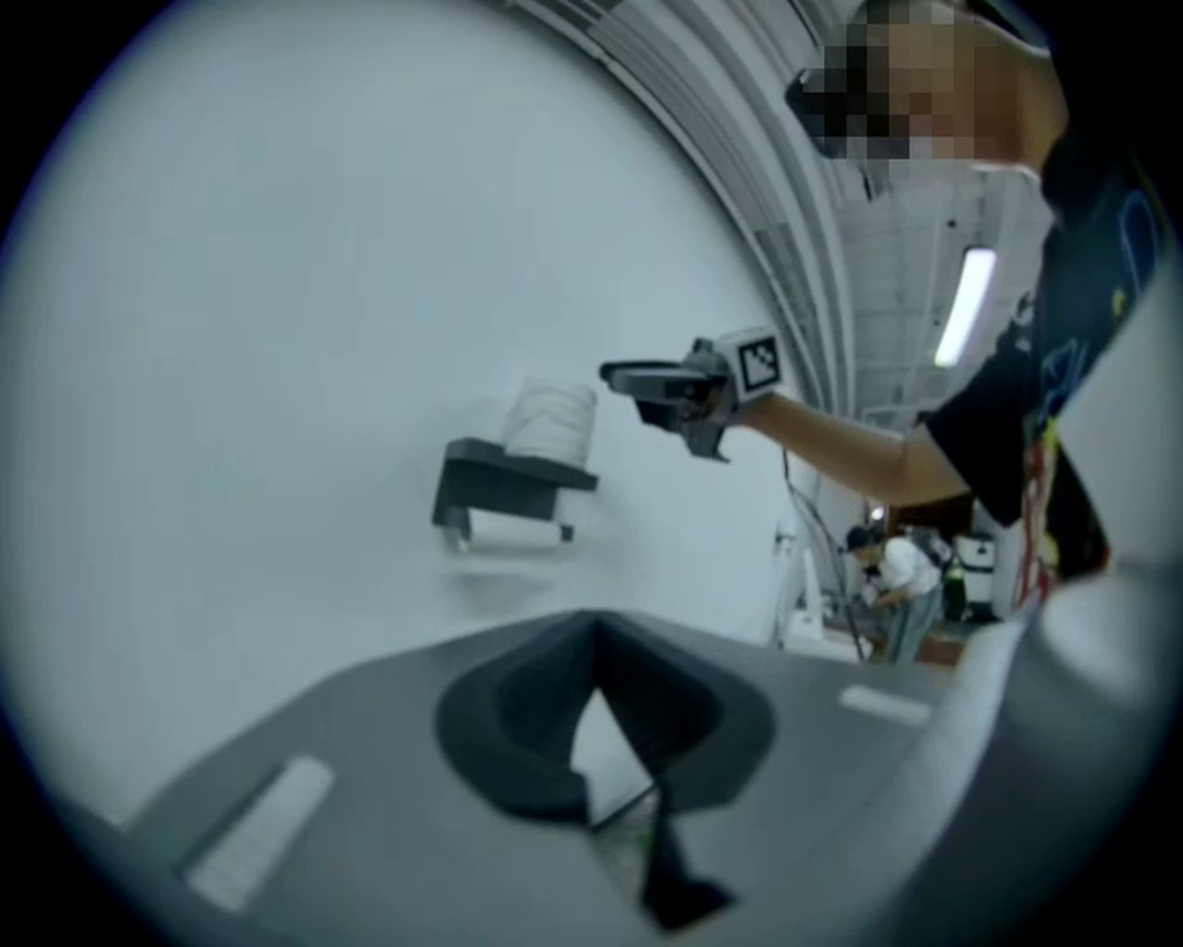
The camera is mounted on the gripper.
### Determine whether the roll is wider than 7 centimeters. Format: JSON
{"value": true}

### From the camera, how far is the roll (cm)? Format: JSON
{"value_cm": 29.9}

